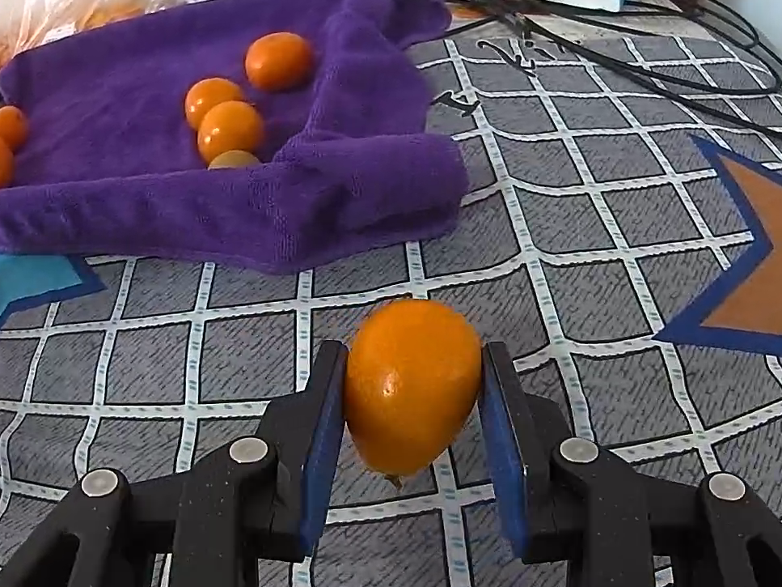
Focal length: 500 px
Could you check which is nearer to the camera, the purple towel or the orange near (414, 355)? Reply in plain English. It looks like the orange is nearer.
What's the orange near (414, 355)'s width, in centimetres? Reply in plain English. Something like 3 cm.
